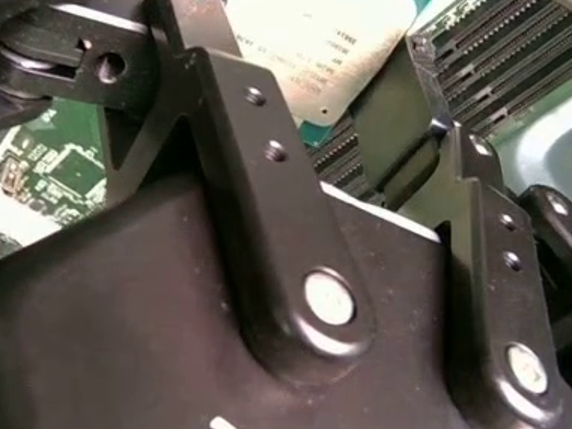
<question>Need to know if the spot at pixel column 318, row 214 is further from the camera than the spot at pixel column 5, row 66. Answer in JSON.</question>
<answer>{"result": false}</answer>
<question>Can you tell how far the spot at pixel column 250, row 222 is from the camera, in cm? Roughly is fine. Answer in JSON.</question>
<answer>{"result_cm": 7}</answer>
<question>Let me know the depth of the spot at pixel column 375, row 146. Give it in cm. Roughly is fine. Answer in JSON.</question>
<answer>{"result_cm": 15}</answer>
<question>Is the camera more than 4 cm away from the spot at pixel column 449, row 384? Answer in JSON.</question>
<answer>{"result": true}</answer>
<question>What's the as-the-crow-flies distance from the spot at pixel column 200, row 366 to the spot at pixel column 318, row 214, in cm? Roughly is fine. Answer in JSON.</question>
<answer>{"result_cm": 3}</answer>
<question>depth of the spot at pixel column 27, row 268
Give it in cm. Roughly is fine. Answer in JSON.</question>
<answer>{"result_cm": 6}</answer>
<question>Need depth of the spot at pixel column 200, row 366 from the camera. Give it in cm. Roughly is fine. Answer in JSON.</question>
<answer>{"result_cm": 6}</answer>
